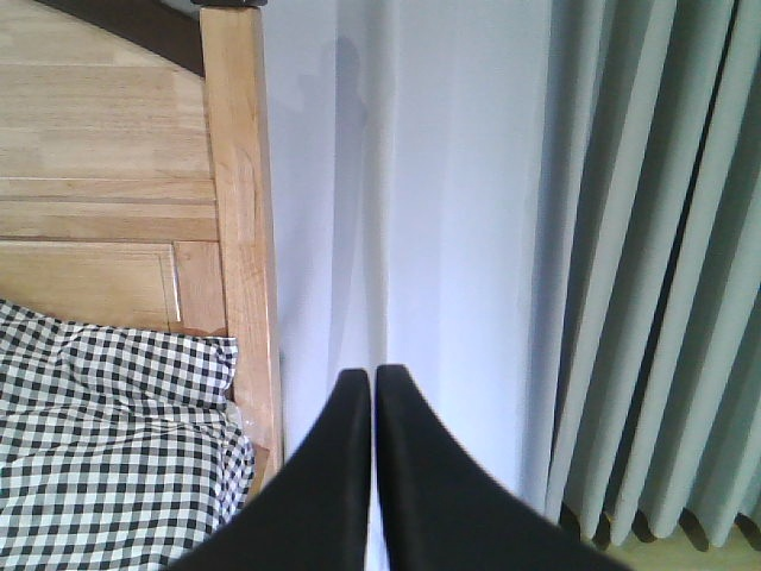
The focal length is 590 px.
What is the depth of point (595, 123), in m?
0.959
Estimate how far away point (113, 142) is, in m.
0.764
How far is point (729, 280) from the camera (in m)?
1.023
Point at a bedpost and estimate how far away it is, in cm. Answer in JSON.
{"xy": [231, 30], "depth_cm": 69.6}
